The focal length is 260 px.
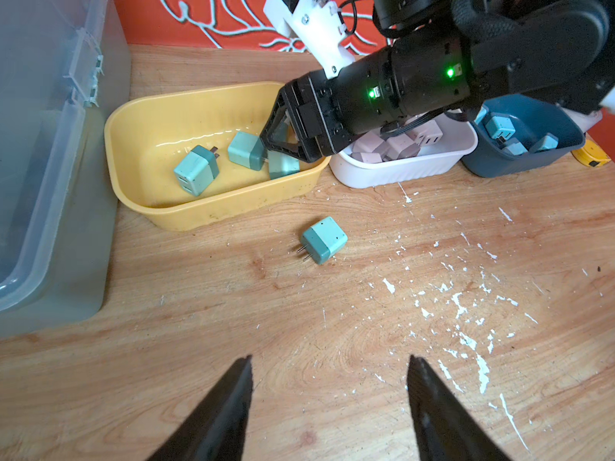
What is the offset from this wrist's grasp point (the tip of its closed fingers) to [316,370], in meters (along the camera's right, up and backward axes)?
(0.003, -0.090, -0.180)

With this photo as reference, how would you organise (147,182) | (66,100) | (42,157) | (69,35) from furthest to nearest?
1. (147,182)
2. (69,35)
3. (66,100)
4. (42,157)

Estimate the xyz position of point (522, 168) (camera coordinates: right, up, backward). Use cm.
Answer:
(37.8, 10.2, -42.2)

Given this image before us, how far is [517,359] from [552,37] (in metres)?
0.329

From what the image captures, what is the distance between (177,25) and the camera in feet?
1.552

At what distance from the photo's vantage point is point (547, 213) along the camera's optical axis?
1.363 feet

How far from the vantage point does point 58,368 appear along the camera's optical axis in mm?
256

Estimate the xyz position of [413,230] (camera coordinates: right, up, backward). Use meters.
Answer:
(0.156, 0.000, -0.367)

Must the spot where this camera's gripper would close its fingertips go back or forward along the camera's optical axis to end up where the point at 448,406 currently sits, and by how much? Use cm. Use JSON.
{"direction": "back", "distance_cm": 2.8}

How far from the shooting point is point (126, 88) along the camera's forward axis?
38.7 centimetres

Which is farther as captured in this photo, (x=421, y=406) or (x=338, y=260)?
(x=338, y=260)

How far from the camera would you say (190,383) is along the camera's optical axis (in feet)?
0.855

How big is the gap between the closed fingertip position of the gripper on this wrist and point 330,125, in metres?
0.184

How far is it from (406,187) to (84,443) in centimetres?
44.7

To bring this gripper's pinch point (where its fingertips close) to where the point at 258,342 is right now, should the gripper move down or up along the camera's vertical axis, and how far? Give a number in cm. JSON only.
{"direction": "down", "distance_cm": 6.3}

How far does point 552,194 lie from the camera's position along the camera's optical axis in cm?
43.8

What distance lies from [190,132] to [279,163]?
14.7cm

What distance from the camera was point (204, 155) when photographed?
0.325 m

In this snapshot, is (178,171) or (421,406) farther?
(178,171)

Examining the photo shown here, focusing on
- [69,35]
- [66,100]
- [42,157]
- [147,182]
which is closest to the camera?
[42,157]

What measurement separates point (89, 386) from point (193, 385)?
8.8cm

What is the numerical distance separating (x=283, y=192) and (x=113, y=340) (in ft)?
0.728

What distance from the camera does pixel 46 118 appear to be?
0.702ft

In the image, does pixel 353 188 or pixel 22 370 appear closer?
pixel 22 370

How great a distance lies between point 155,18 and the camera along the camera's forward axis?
45.9cm

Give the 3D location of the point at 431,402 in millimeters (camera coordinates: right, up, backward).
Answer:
(36, -47, -74)

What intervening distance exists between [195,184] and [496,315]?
414 millimetres
